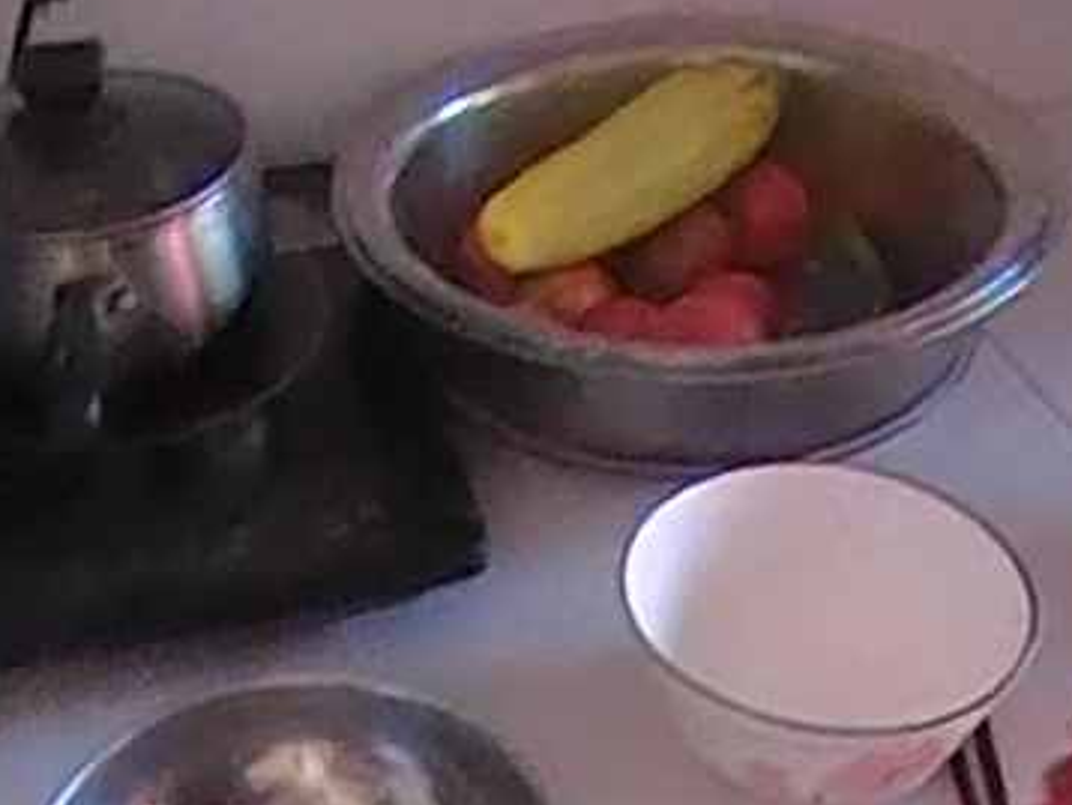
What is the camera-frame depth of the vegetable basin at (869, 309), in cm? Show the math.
Opposite edges: (333, 213), (1060, 213)
True span across the line of sight ~ 38.2 cm
Span in pixels = 1060 - 333 = 727 px
Focal length ~ 1720 px
Depth = focal length * true span / span in pixels = 1720 * 38.2 / 727 = 90.4 cm
